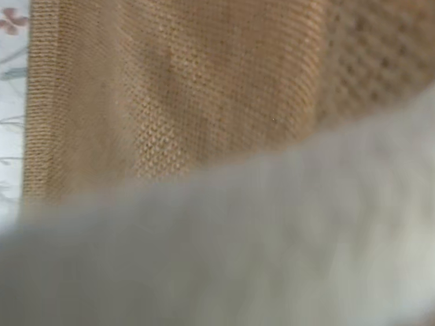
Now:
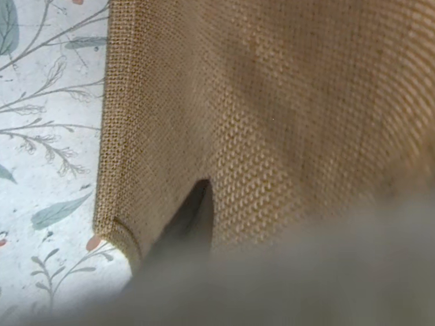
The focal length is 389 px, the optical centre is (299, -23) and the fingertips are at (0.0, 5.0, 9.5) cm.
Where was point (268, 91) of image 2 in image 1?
[183, 100]
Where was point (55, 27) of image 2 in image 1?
out of view
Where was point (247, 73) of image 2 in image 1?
[163, 82]
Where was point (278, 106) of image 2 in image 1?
[192, 115]
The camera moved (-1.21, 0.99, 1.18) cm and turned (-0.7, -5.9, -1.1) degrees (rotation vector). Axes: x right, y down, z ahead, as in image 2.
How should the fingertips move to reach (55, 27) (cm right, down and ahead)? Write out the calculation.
In image 1: out of view, so can't triangulate
Depth by eye ≈ 21.0 cm
Right of the camera ≈ -13.2 cm
Down from the camera ≈ 2.5 cm
From the fingertips = (right, down, depth) - fingertips = (-13.2, 2.5, 21.0) - (0.0, 5.0, 9.5) = (-13.2, -2.5, 11.5) cm
Would closing now pinch that exact spot? no
